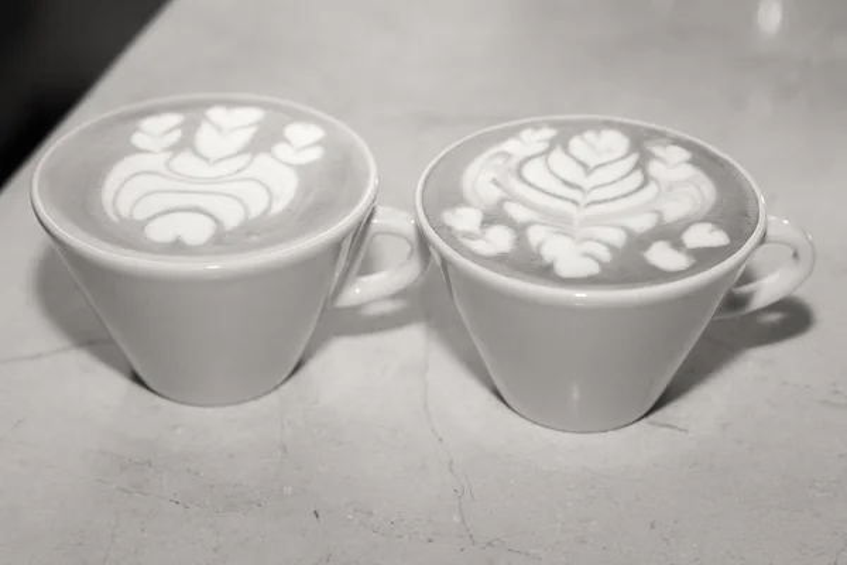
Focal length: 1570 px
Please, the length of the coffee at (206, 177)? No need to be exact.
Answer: Probably 10 centimeters.
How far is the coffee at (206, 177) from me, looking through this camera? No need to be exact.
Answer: Roughly 48 centimeters.
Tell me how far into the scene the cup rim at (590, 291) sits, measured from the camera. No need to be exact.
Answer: Approximately 42 centimeters.
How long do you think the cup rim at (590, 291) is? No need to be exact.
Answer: close to 9 centimeters
